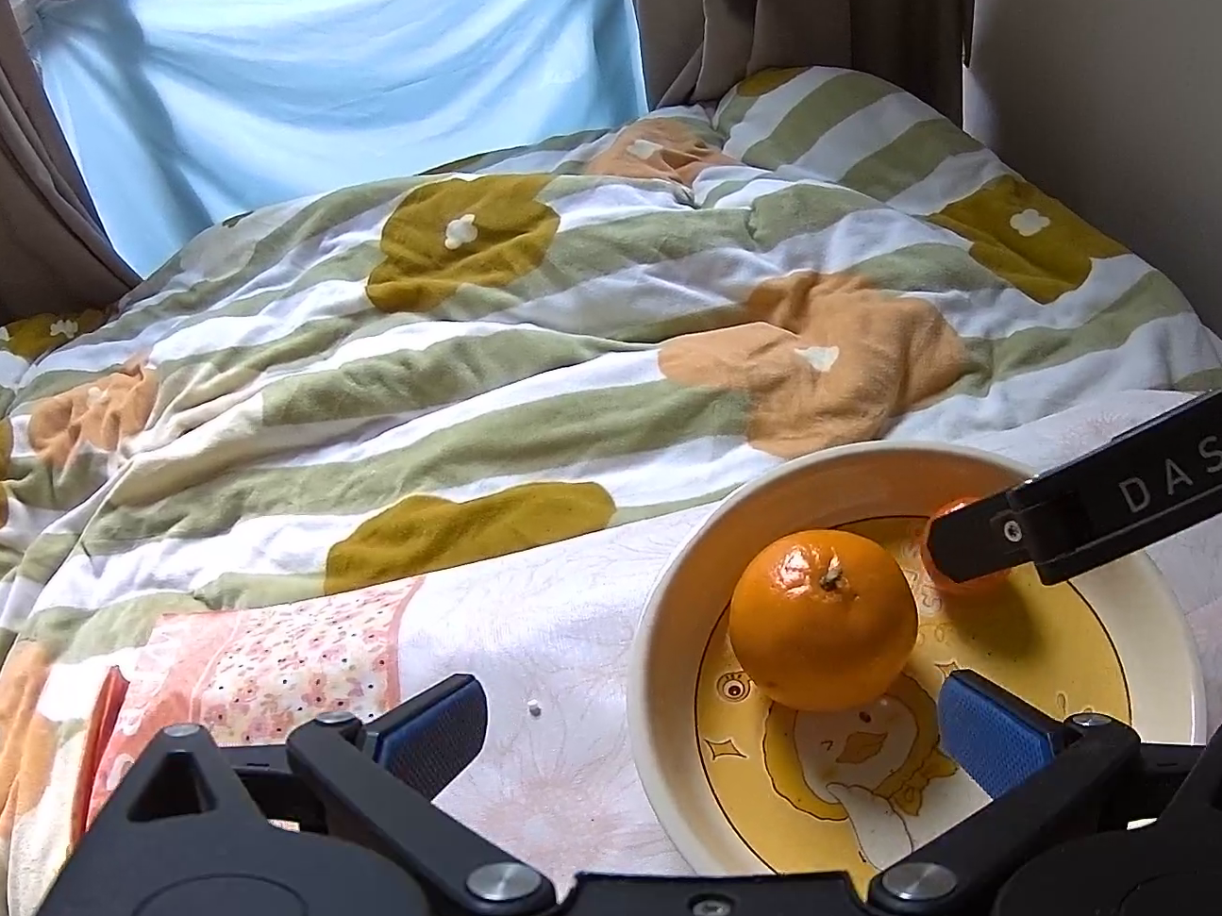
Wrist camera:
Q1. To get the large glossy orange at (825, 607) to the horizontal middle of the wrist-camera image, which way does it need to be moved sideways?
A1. left

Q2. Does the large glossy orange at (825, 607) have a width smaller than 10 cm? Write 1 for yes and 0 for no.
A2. 1

